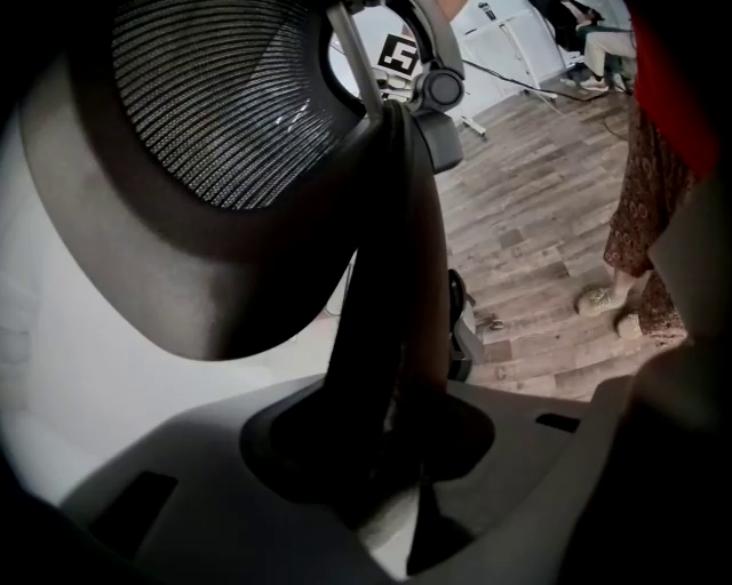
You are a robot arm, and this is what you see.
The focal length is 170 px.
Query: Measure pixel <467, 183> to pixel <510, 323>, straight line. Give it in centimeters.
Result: 117.2 cm
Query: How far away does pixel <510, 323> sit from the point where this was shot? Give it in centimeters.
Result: 71.3 cm
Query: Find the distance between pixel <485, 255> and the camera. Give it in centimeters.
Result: 92.7 cm
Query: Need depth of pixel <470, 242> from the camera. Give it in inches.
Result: 40.5 in
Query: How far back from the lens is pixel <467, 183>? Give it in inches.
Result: 46.5 in
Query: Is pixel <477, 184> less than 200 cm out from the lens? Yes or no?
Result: yes
